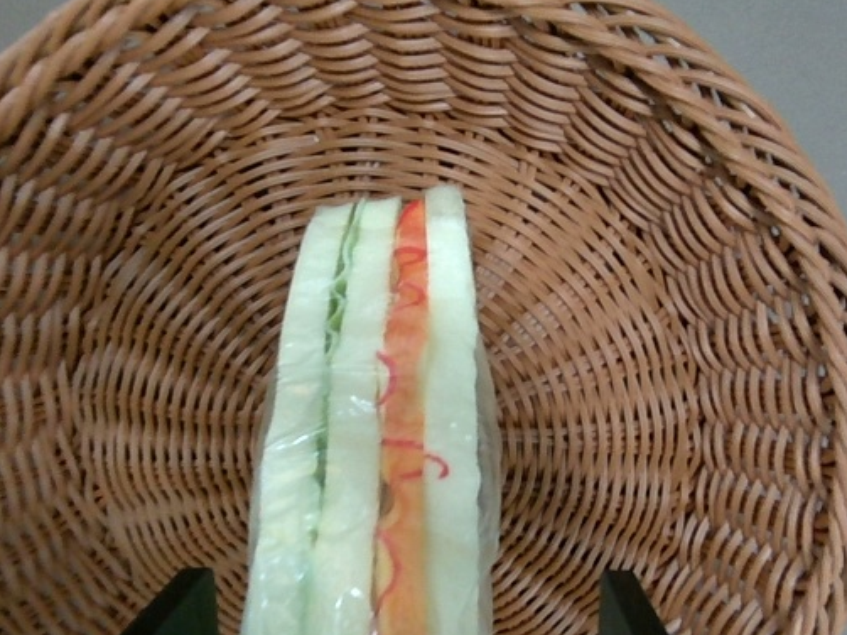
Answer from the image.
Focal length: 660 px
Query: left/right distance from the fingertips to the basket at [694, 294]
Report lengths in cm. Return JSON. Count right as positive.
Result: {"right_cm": 8.6}
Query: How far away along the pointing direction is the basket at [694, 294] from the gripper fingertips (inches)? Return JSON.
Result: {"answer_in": 2.2}
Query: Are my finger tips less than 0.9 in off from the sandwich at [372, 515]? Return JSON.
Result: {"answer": false}
